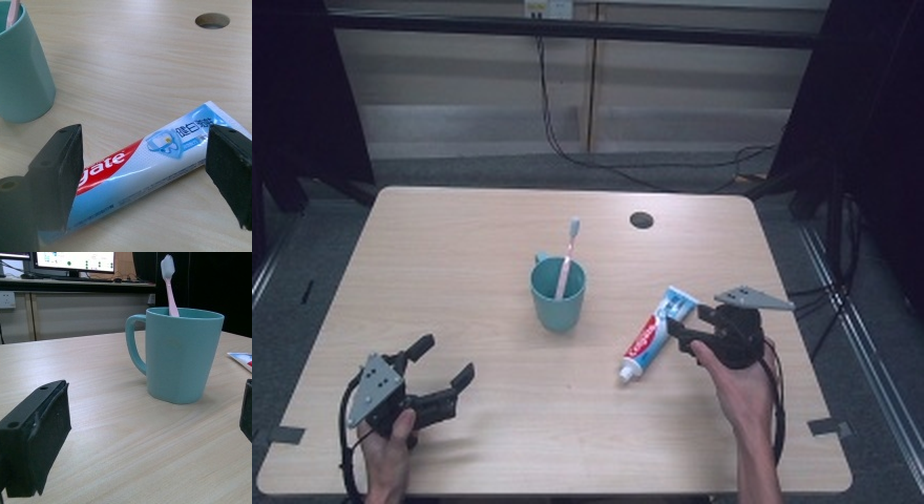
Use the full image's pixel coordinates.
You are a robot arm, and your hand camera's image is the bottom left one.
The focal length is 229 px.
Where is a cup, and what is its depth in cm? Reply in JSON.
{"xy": [181, 355], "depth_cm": 23.7}
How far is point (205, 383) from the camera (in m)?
0.272
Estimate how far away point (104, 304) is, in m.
1.593
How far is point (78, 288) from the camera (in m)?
1.143
